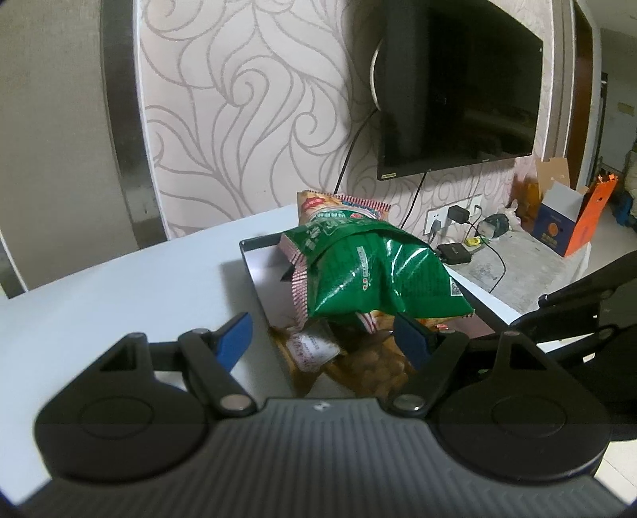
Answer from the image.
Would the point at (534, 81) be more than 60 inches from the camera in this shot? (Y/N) N
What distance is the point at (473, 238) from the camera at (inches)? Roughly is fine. Around 42 inches
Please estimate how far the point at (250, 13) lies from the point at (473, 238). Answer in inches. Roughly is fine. Around 41 inches
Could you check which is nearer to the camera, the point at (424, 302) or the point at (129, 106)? The point at (424, 302)
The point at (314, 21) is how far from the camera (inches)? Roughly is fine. Around 18 inches
